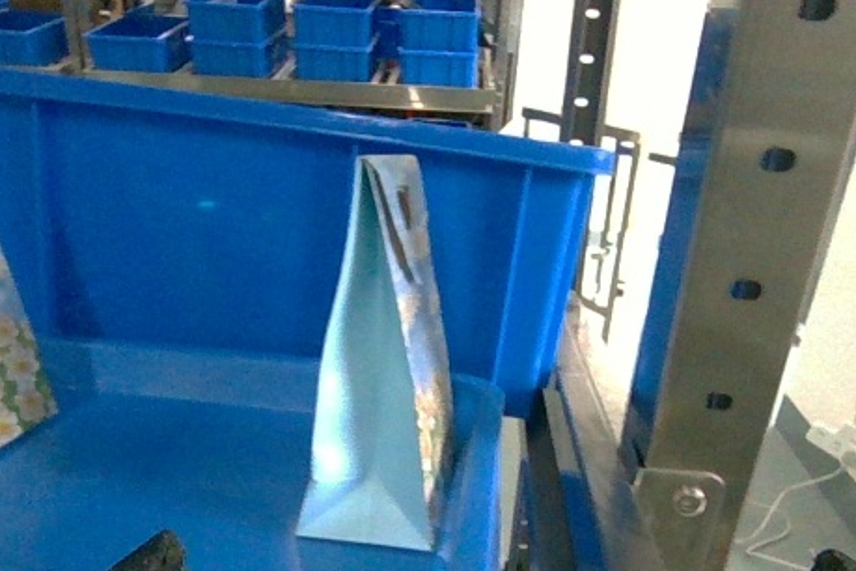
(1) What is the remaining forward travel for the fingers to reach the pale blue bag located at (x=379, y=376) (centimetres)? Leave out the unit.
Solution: 18.3
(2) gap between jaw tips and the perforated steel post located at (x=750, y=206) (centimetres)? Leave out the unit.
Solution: 22.0
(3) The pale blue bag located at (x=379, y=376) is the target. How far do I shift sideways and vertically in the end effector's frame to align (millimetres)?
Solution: left by 33 / down by 73
